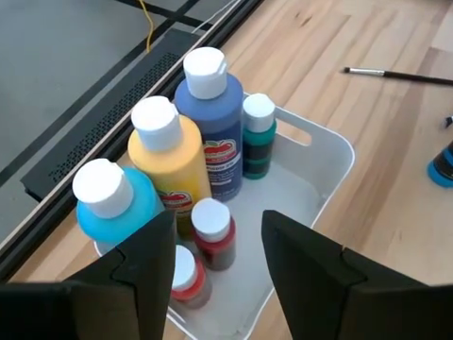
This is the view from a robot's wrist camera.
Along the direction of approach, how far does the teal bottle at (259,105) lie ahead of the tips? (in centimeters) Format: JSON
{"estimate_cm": 16.3}
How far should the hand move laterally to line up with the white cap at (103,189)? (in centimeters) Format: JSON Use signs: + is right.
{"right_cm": -5.6}
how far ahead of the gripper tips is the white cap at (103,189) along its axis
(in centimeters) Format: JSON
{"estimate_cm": 4.7}
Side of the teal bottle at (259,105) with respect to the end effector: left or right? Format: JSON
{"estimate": "right"}
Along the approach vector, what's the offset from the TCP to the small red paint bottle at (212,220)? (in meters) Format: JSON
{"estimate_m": 0.089}
